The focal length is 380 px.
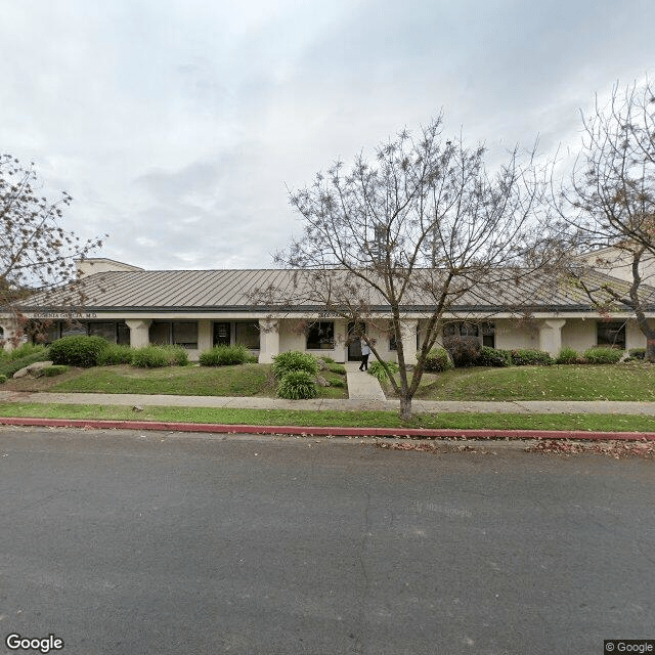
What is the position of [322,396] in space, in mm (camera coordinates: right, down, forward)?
(-137, 2049, 11242)

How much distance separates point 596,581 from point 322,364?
40.8 ft

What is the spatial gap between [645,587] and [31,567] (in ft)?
16.8

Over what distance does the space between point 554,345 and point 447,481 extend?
15.1 m

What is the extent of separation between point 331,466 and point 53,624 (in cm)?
384

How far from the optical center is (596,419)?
27.8 feet

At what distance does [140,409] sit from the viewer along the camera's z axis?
9422mm

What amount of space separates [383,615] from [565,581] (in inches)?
62.6

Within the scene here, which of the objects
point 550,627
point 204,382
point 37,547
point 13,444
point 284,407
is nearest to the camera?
point 550,627

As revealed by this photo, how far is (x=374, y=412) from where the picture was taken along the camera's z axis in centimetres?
907

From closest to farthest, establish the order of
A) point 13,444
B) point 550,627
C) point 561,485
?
point 550,627
point 561,485
point 13,444

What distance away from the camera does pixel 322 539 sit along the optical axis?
3752 millimetres

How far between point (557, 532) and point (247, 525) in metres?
3.22

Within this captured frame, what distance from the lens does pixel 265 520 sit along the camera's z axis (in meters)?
4.14

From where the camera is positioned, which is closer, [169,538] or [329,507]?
[169,538]

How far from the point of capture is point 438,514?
4324mm

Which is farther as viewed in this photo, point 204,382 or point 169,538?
point 204,382

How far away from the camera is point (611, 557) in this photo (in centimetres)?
347

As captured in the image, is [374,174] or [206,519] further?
[374,174]

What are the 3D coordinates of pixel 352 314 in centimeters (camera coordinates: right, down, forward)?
(57, -29, 859)

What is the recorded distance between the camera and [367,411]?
920 cm

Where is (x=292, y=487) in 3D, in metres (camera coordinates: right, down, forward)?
(-0.47, 2.14, 5.07)

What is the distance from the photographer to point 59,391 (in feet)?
39.1
